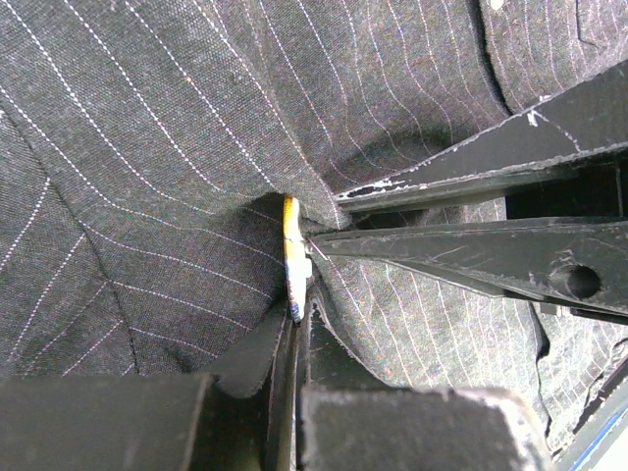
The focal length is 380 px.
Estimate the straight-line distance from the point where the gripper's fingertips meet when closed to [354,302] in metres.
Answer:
0.026

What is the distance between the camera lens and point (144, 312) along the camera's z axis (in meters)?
0.117

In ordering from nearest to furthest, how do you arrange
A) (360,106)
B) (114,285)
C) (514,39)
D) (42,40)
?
(42,40) < (114,285) < (360,106) < (514,39)

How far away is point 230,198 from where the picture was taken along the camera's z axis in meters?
0.109

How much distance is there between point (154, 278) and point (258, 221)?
0.036m

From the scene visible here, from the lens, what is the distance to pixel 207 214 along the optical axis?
0.373 ft

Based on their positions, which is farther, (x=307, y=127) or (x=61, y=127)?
(x=307, y=127)

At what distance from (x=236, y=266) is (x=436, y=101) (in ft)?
0.344

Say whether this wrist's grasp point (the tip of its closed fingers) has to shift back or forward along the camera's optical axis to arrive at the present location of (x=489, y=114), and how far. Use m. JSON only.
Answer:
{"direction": "forward", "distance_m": 0.030}

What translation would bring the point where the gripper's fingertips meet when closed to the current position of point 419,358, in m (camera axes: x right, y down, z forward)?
(0.062, 0.041, 0.058)

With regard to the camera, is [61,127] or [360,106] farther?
[360,106]

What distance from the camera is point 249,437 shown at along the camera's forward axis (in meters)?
0.050

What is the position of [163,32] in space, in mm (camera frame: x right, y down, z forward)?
(-33, -43, 79)

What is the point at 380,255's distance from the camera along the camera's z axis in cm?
11.8

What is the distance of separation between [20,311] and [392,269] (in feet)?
0.434

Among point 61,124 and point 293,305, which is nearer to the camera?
point 61,124

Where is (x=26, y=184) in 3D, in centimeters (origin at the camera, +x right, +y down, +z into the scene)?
(-7.1, -1.3, 9.1)

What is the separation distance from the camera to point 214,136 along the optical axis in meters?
0.092

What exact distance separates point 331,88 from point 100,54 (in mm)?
71

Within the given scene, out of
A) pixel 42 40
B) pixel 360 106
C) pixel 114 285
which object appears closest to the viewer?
pixel 42 40

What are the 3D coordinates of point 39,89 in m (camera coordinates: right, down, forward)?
(-0.062, -0.033, 0.083)

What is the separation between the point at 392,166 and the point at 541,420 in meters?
0.319

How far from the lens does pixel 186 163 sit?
94 mm

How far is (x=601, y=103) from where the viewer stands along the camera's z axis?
0.082m

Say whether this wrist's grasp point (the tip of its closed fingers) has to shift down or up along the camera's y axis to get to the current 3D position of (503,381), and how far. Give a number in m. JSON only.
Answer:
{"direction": "down", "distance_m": 0.080}

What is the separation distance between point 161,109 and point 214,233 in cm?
4.3

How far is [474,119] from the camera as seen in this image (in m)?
0.173
